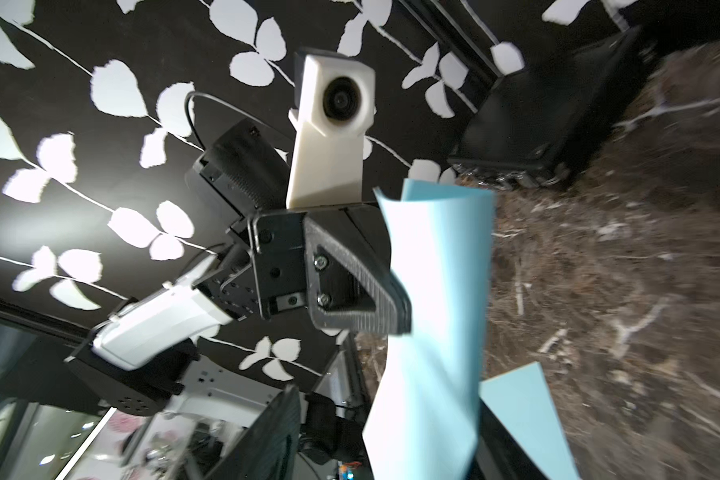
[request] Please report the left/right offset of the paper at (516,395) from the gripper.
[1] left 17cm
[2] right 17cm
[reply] [2] right 17cm
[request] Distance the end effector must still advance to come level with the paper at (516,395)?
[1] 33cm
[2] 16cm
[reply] [2] 16cm
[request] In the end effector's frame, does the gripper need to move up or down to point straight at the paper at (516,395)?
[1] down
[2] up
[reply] [1] down
